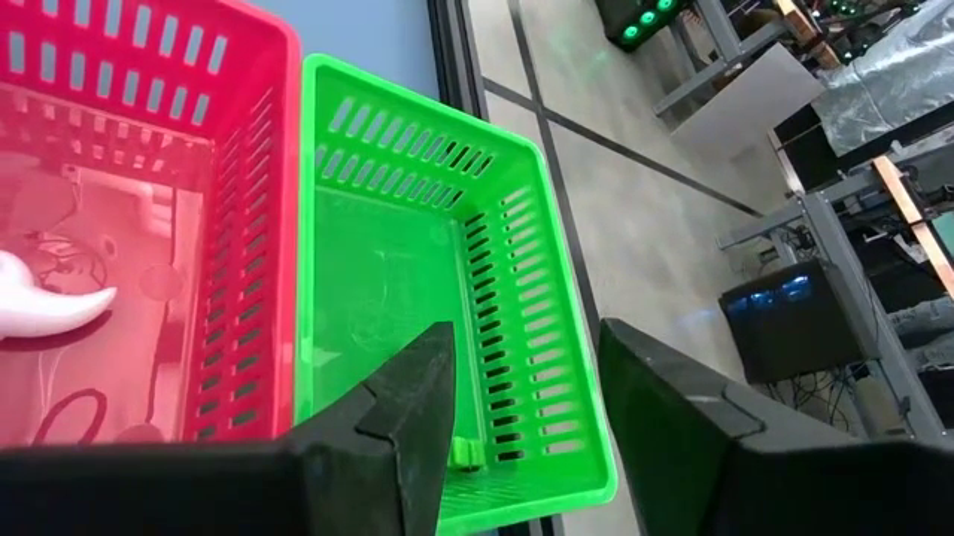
Prompt: Is the green basket near x=403, y=283 on the gripper's right or left side? Answer in JSON.
Response: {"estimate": "left"}

Prompt: Is the red basket near x=149, y=224 on the gripper's right or left side? Answer in JSON.
Response: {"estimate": "left"}

Prompt: Is the white ghost on the gripper's right or left side? Answer in JSON.
Response: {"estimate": "left"}

